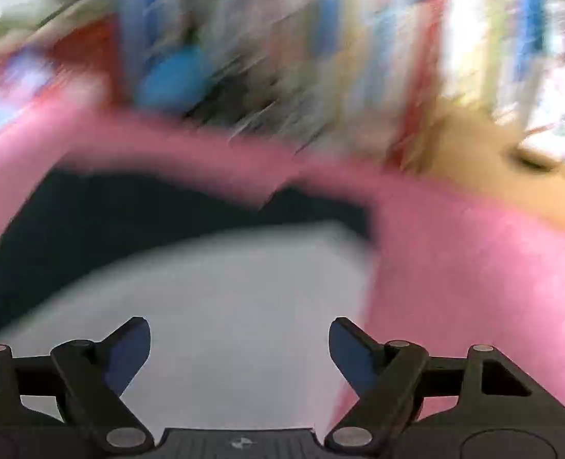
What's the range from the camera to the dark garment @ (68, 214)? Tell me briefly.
In camera coordinates, the dark garment @ (68, 214) has a depth of 20.8 centimetres.
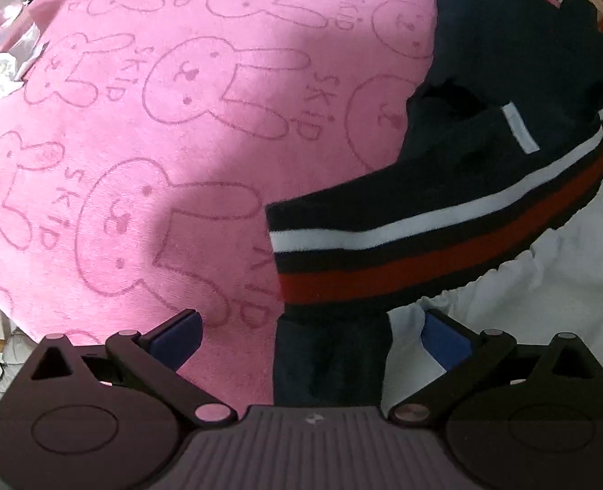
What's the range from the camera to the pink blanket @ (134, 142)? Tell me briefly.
In camera coordinates, the pink blanket @ (134, 142) has a depth of 17.1 centimetres.
